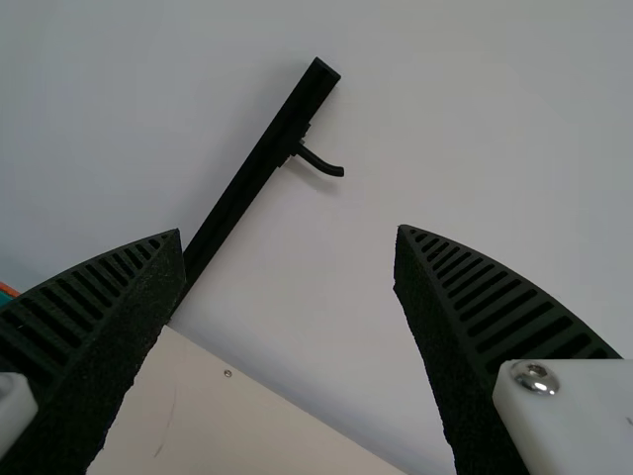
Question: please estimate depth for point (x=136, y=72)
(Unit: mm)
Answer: 537 mm

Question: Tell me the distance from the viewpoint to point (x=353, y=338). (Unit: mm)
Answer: 661 mm

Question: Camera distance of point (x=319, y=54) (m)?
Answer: 0.516 m

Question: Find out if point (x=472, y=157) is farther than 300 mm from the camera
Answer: yes

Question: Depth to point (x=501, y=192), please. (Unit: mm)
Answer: 559 mm

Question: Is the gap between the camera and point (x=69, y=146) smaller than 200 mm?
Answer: no

